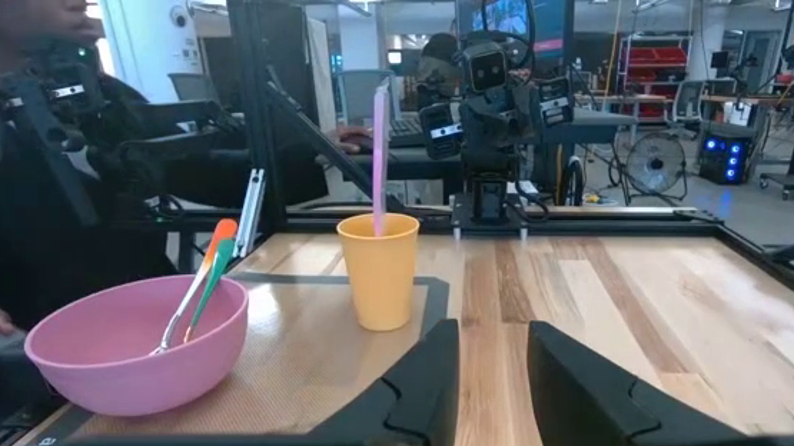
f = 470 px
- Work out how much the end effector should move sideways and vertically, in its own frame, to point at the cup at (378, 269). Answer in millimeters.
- left by 81 mm and down by 110 mm
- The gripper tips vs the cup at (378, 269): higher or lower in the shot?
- lower
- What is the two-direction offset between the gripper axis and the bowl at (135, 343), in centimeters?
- left by 29.2 cm and down by 15.8 cm
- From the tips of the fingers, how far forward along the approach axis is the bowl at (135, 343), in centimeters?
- 26.0 cm
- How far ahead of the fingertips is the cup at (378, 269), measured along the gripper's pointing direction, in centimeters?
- 31.9 cm
